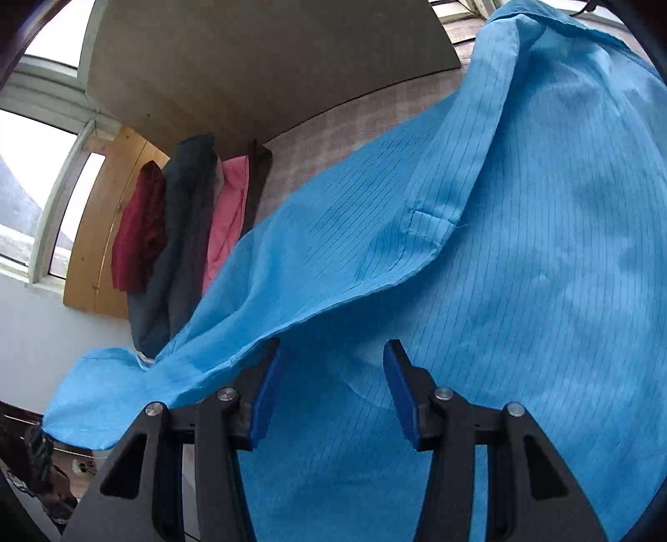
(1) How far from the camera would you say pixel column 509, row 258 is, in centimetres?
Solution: 10.5
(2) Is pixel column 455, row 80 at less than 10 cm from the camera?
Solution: No
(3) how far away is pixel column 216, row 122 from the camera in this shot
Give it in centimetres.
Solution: 33.1
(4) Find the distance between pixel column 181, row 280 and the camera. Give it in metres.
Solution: 0.234
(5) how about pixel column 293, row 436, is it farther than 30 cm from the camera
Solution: No
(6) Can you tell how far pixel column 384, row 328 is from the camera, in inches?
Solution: 5.3
